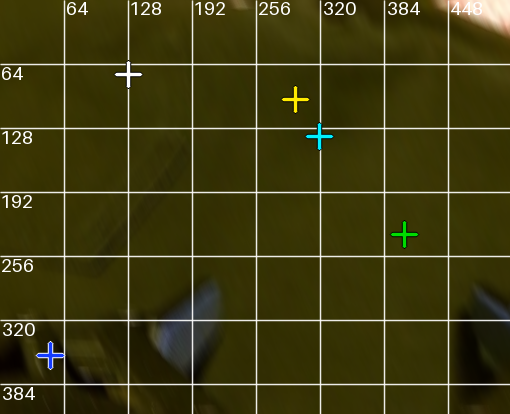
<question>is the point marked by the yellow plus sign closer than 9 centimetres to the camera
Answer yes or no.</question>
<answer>No</answer>
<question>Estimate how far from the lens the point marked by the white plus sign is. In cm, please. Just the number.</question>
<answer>22.2</answer>
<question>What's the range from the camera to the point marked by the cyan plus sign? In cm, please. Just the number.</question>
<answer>20.8</answer>
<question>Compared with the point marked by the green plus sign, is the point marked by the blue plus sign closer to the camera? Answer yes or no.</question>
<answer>Yes</answer>
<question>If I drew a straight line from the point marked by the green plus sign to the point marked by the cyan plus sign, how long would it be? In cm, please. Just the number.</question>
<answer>6.2</answer>
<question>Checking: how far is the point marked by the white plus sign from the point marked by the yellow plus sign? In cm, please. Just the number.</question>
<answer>8.6</answer>
